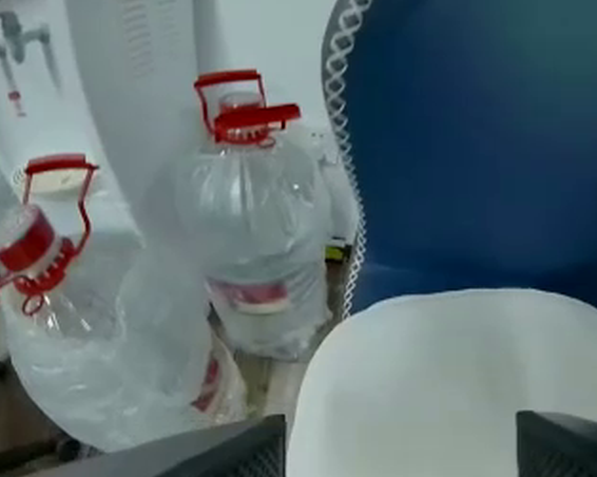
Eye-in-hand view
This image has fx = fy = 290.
For this photo, is the cushion at (447, 451) or pixel (546, 189) closer to the camera?
cushion at (447, 451)
Compute the depth of pixel (544, 113) in camera coordinates. [cm] Just the number.
14.9
Can you tell how much farther the camera is from pixel (170, 223) than from pixel (398, 189) (cm)? Just the number.
35.5
Need the farther of pixel (575, 282) and pixel (141, 225) from the camera.
pixel (141, 225)
